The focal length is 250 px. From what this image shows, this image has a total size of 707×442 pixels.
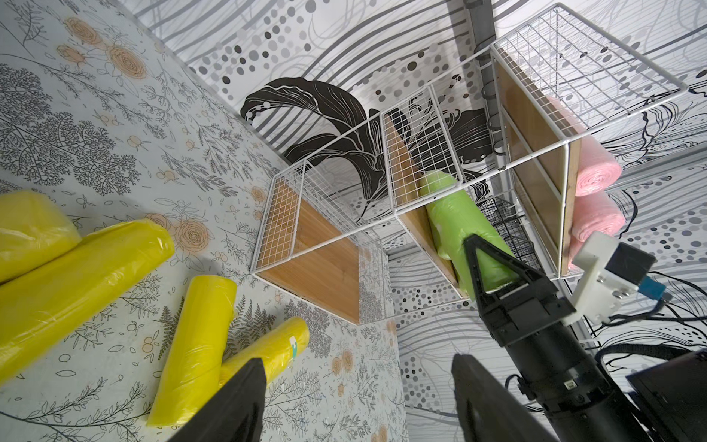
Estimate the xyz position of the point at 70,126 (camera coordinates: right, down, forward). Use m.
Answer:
(-0.282, -0.088, 0.258)

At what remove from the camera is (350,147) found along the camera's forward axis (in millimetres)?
582

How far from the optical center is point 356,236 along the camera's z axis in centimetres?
72.9

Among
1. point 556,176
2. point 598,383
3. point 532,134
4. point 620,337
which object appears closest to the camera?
point 598,383

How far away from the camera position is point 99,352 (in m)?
0.224

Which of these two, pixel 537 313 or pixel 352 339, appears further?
pixel 352 339

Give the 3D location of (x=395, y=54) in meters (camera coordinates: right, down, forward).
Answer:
(0.073, -0.268, 0.437)

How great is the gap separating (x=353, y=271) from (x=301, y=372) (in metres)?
0.261

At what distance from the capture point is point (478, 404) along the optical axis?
0.241 ft

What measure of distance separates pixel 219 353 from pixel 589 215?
0.446 metres

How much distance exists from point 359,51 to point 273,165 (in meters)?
0.252

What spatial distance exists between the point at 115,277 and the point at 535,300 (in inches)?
13.99

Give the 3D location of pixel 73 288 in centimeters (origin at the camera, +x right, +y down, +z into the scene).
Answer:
(-21.0, 4.8, 19.2)

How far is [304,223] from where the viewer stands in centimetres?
51.9

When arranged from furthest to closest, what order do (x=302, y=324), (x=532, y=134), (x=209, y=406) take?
1. (x=302, y=324)
2. (x=532, y=134)
3. (x=209, y=406)

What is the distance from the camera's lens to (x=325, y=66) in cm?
44.7

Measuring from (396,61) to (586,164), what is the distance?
32.3cm

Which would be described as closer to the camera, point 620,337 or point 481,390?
point 481,390

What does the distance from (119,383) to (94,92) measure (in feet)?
0.936

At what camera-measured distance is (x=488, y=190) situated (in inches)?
27.89

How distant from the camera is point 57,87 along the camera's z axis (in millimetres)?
259

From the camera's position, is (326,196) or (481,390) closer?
(481,390)

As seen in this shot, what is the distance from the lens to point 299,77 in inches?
18.08
